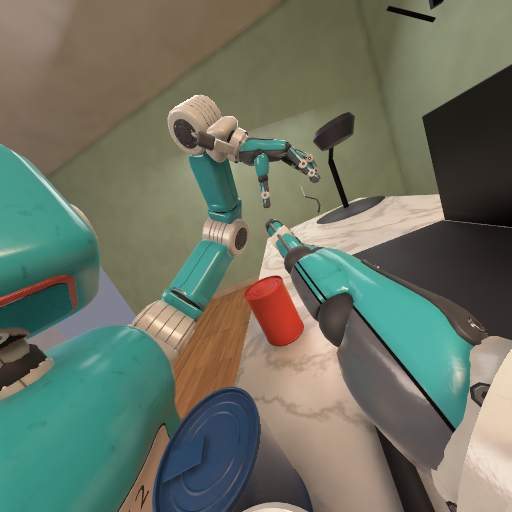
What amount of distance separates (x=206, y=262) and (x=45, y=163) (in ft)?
11.823

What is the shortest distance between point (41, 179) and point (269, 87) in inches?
106.20

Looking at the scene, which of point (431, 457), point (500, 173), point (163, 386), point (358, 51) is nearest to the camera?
point (431, 457)

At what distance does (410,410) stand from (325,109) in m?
2.750

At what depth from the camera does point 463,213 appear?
33.7 cm

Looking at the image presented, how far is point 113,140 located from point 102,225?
1.213 m

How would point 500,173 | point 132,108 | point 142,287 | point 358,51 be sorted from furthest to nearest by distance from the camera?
point 142,287
point 132,108
point 358,51
point 500,173

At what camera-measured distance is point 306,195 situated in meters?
2.344

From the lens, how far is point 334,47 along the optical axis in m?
1.904

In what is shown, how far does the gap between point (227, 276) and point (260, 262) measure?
563mm

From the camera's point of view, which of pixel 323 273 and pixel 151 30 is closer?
pixel 323 273

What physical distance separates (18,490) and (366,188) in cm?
279.2

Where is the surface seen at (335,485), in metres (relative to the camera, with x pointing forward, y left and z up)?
(0.132, -0.058, -0.167)

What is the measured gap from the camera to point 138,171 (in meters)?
2.482

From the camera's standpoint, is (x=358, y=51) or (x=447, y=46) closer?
(x=447, y=46)

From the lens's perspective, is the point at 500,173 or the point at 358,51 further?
the point at 358,51

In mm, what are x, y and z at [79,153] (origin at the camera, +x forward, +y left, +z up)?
(2497, 2425, 1408)

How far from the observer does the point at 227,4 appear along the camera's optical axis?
1.642 m

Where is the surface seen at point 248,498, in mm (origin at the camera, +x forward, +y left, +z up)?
(87, 4, -116)

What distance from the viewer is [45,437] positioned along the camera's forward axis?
12.1cm

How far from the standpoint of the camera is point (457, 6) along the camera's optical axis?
44.45 inches

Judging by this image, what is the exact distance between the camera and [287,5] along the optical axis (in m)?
1.850

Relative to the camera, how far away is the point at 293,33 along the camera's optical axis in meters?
1.907
